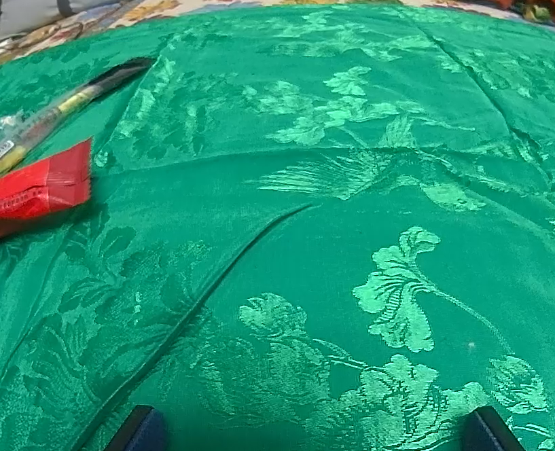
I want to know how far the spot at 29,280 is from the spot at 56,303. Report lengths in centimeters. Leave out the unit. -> 2.5
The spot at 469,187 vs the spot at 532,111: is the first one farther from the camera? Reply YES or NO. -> NO
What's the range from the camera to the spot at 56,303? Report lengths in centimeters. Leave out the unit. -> 15.0
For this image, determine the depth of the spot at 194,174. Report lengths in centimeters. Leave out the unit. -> 20.2
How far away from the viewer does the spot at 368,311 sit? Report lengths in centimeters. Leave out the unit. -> 13.6
